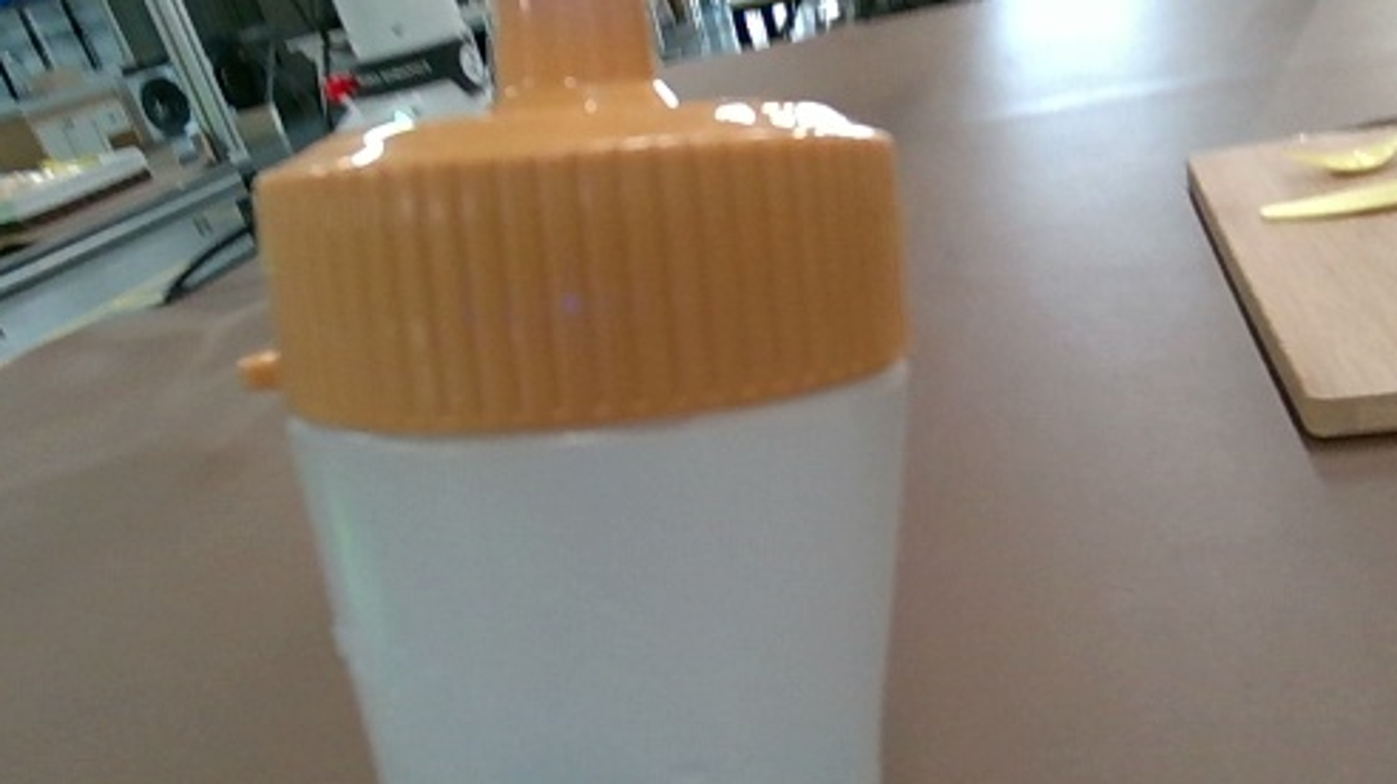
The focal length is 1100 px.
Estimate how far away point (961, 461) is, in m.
0.424
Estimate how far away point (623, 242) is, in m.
0.066
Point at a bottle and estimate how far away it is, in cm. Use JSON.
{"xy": [589, 365], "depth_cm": 6.7}
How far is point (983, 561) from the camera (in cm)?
36.3
